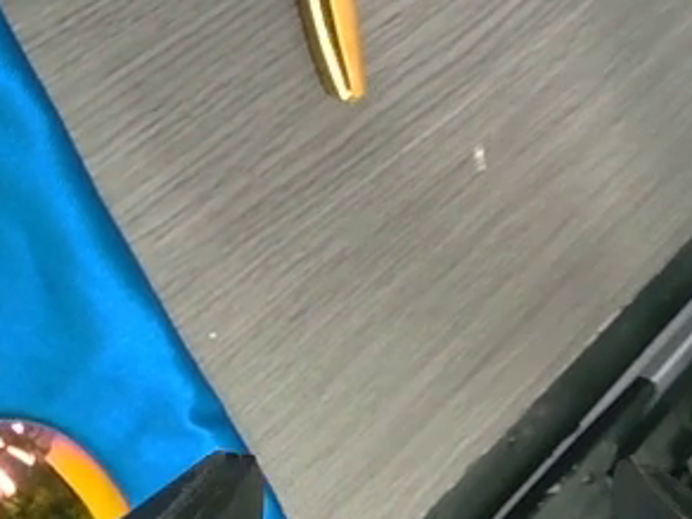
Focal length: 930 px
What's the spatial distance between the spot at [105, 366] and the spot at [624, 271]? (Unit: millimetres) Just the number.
220
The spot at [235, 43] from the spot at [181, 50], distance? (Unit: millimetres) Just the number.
16
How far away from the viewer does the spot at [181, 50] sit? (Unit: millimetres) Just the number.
253
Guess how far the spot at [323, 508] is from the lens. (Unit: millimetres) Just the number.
299
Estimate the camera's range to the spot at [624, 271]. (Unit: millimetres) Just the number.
372
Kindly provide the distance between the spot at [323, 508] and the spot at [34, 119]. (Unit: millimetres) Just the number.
148
